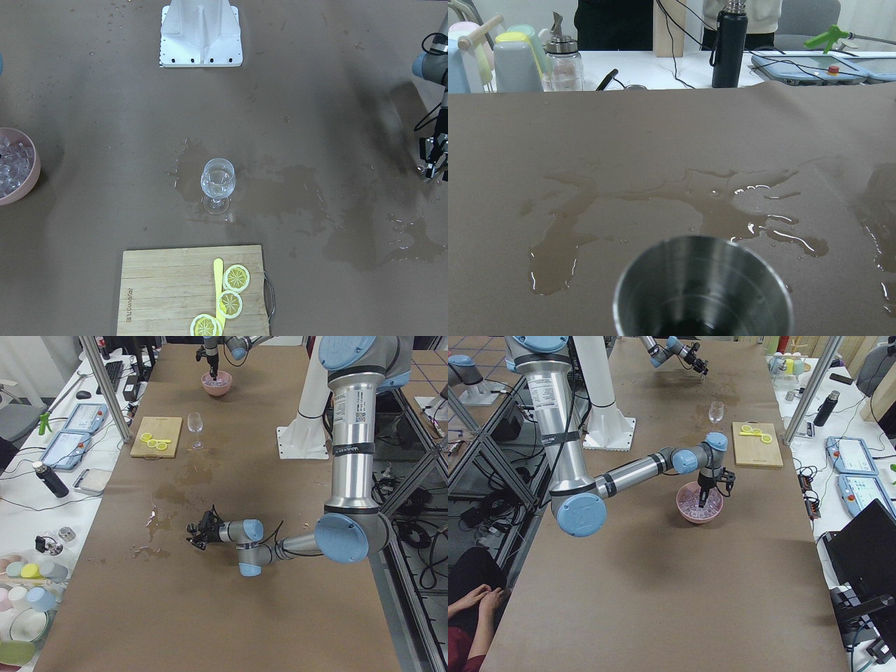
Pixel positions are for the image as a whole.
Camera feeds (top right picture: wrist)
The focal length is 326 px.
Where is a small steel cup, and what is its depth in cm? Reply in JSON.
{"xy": [703, 291], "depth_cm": 11.3}
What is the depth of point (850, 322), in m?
0.211
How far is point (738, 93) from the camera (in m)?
0.556
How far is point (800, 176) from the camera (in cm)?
35.1
